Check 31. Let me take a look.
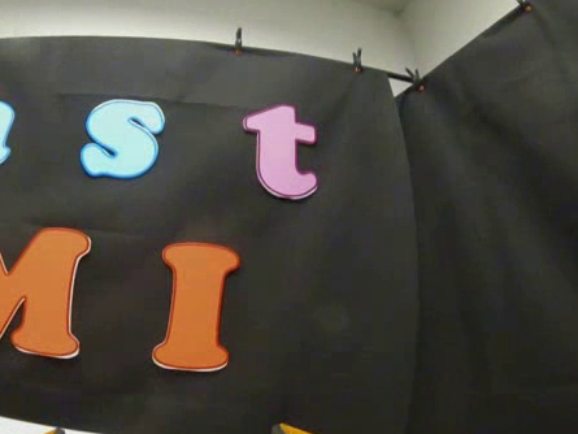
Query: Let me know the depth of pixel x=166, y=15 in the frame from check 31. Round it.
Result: The z-distance from the camera to pixel x=166, y=15 in the frame from check 31 is 160 centimetres.
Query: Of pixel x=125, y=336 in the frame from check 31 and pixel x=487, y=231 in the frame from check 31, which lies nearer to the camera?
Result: Checking pixel x=125, y=336 in the frame from check 31 against pixel x=487, y=231 in the frame from check 31, the one with less depth is pixel x=125, y=336 in the frame from check 31.
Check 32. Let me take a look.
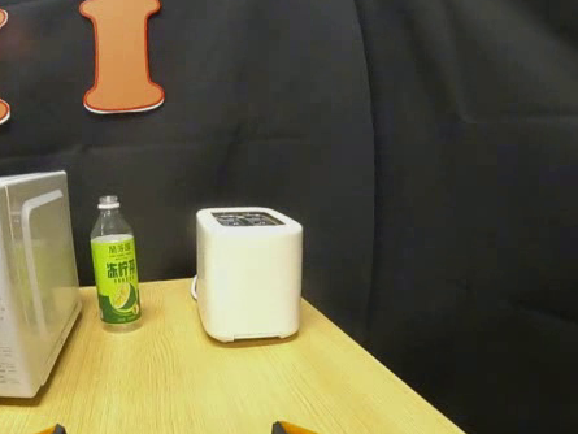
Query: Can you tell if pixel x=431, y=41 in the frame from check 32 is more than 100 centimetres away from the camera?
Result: no
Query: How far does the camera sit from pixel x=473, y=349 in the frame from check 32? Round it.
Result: The distance from the camera to pixel x=473, y=349 in the frame from check 32 comes out to 72 centimetres.
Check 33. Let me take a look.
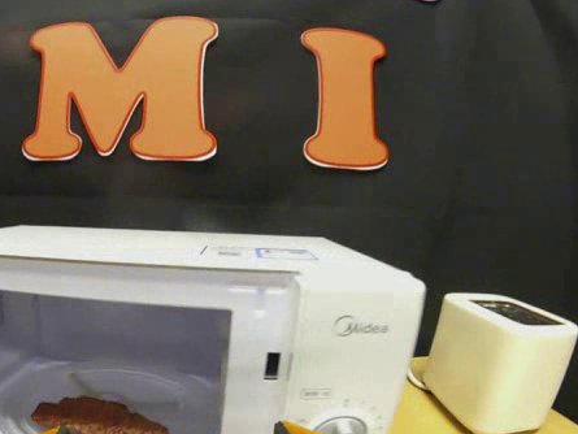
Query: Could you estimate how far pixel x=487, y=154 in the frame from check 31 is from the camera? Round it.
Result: From where the picture was taken, pixel x=487, y=154 in the frame from check 31 is about 92 centimetres away.
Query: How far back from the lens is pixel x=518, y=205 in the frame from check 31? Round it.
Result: The photo places pixel x=518, y=205 in the frame from check 31 at a depth of 81 centimetres.
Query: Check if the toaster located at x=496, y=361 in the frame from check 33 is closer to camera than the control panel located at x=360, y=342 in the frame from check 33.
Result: no
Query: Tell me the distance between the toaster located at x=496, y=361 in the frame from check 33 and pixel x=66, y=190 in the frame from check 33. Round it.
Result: The toaster located at x=496, y=361 in the frame from check 33 and pixel x=66, y=190 in the frame from check 33 are 68 centimetres apart.
